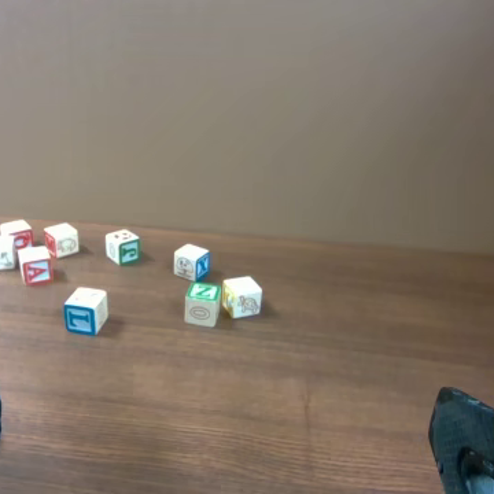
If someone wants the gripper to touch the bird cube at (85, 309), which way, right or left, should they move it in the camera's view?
Left.
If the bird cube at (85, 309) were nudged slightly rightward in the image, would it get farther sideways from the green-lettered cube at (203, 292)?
No.
